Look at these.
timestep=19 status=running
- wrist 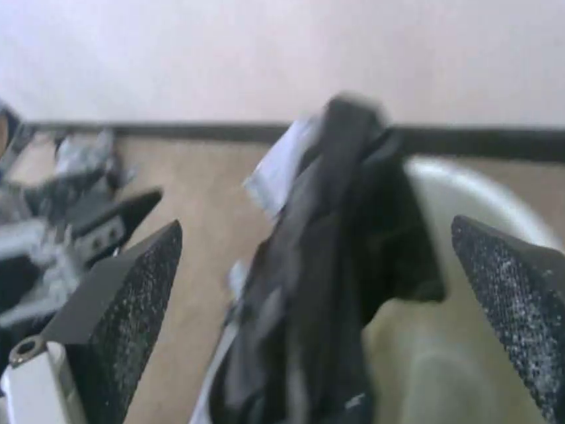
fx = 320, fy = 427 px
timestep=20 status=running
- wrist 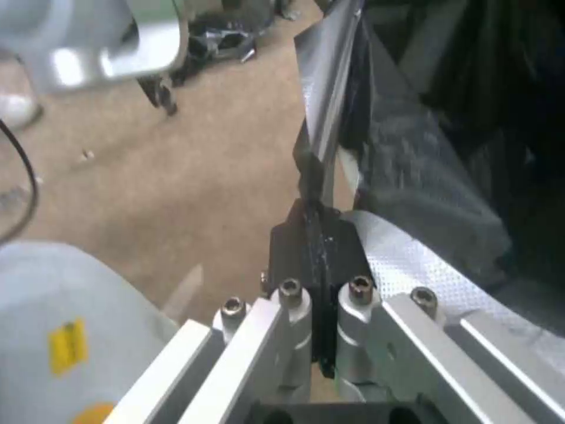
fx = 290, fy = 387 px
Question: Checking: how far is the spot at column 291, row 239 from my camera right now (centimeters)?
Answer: 12.2 cm

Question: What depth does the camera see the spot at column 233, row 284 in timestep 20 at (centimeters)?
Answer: 55.2 cm

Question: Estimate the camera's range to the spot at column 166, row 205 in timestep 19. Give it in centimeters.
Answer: 89.4 cm

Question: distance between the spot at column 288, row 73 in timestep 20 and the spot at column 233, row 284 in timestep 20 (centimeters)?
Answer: 51.8 cm

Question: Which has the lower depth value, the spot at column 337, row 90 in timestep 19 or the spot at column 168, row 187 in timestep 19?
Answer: the spot at column 337, row 90 in timestep 19

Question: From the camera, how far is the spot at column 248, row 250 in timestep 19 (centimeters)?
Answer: 71.5 cm

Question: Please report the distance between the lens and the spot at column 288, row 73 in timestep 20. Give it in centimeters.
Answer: 84.7 cm

